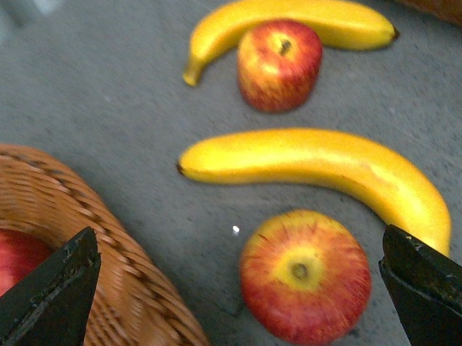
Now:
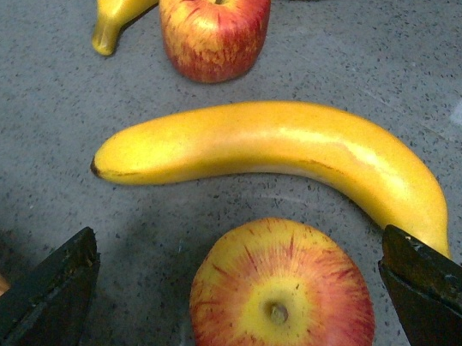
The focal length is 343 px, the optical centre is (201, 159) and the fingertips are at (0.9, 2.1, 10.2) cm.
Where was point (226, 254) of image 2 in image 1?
[268, 228]
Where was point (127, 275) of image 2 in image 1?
[194, 248]
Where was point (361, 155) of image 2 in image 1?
[382, 175]
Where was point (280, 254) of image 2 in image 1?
[306, 231]
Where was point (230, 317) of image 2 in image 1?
[266, 267]
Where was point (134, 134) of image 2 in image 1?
[208, 144]
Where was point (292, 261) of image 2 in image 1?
[314, 237]
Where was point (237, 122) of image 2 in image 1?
[287, 142]
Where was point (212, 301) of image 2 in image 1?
[255, 256]
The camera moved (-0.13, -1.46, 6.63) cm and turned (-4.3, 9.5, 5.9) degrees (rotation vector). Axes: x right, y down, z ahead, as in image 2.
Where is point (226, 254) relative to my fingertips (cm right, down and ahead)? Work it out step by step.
Same point in image 1: (268, 228)
Lens distortion: small
With the camera's turn undone = (268, 228) rotated by (4.3, -9.5, -5.9) degrees = (215, 196)
Disparity in y = 196 − 254 = -58 px
Pixels from centre = 196 − 159 = 37 px
Depth = (focal length × move down − pixels from centre × move ahead) / disparity = (343 × (-1.46) − 37 × 6.63) / (-58) = (-500.78 − 245.31) / (-58) = -746.09 / (-58) = 12.9 cm
Right of the camera = (x − centre x) × depth / focal length = (226 − 201) × 12.9 / 343 = 0.9 cm
Down from the camera = (y − centre y) × depth / focal length = (254 − 159) × 12.9 / 343 = 3.6 cm
From the fingertips = (right, down, depth) − fingertips = (0.9, 3.6, 12.9) − (0.9, 2.1, 10.2) = (0.0, 1.5, 2.7) cm
Between the fingers? no
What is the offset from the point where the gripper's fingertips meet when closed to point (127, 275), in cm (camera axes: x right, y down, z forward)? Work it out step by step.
Same point in image 1: (194, 248)
Lens distortion: small
With the camera's turn undone = (194, 248) rotated by (4.3, -9.5, -5.9) degrees = (145, 225)
Disparity in y = 225 − 275 = -50 px
Pixels from centre = 225 − 159 = 66 px
Depth = (focal length × move down − pixels from centre × move ahead) / disparity = (343 × (-1.46) − 66 × 6.63) / (-50) = (-500.78 − 437.58) / (-50) = -938.36 / (-50) = 18.8 cm
Right of the camera = (x − centre x) × depth / focal length = (127 − 201) × 18.8 / 343 = -4.1 cm
Down from the camera = (y − centre y) × depth / focal length = (275 − 159) × 18.8 / 343 = 6.4 cm
From the fingertips = (right, down, depth) − fingertips = (-4.1, 6.4, 18.8) − (0.9, 2.1, 10.2) = (-5.0, 4.3, 8.6) cm
Between the fingers? no
